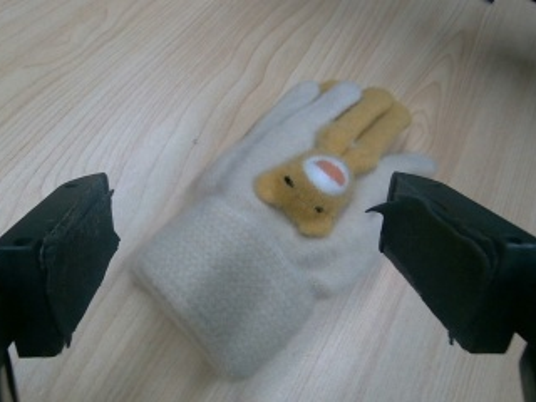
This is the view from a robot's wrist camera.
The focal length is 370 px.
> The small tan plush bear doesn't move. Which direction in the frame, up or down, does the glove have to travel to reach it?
up
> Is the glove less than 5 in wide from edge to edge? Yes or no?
yes
